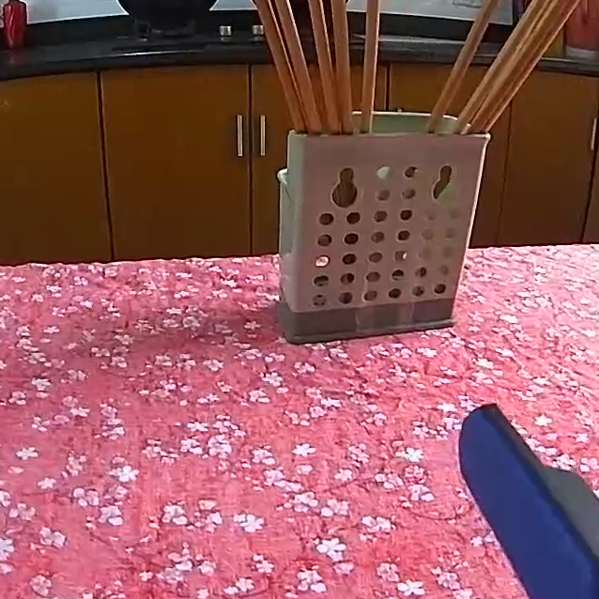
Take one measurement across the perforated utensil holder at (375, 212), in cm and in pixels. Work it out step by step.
Physical size ~ 15.3 cm
Edges: (383, 114), (383, 333)
Size in the image = 333 - 114 = 219 px
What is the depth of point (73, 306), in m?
0.431
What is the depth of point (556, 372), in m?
0.335
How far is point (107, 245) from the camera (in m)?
1.525
